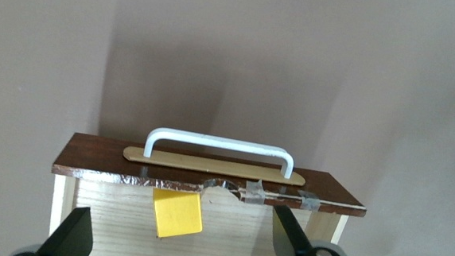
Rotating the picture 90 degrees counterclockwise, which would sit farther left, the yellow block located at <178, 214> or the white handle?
The white handle.

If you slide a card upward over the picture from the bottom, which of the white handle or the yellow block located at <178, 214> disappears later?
The white handle.

